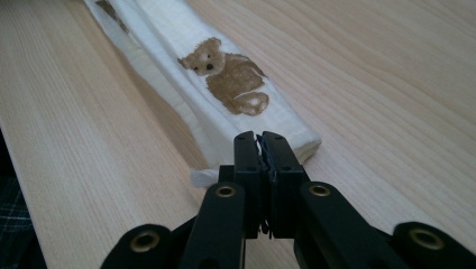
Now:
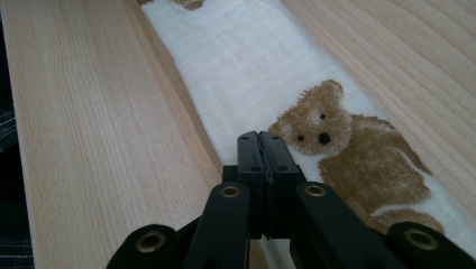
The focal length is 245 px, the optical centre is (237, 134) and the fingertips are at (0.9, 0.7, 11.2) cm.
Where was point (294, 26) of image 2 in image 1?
[191, 10]
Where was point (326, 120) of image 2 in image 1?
[211, 57]
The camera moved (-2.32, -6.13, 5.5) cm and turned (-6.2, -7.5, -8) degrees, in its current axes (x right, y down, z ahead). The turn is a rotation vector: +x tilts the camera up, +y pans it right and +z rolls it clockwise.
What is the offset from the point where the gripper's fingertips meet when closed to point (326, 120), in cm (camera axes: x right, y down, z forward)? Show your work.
Same point in image 1: (211, 57)
Lens distortion: small
Corrected for the turn = (211, 57) rotated by (6.2, 7.5, 8) degrees = (256, 26)
Shift in y = 26 − 120 = -94 px
Pixels from centre = 26 − 134 = -108 px
Depth = (focal length × move down − pixels from centre × move ahead) ÷ shift = (245 × (-6.13) − (-108) × 5.5) ÷ (-94) = (-1501.85 − (-594)) ÷ (-94) = -907.85 ÷ (-94) = 9.7 cm
Right of the camera = (x − centre x) × depth ÷ focal length = (326 − 237) × 9.7 ÷ 245 = 3.5 cm
Down from the camera = (y − centre y) × depth ÷ focal length = (120 − 134) × 9.7 ÷ 245 = -0.6 cm
Offset = (right, down, depth) − fingertips = (3.5, -0.6, 9.7) − (0.9, 0.7, 11.2) = (2.6, -1.3, -1.5) cm
Between the fingers? maybe
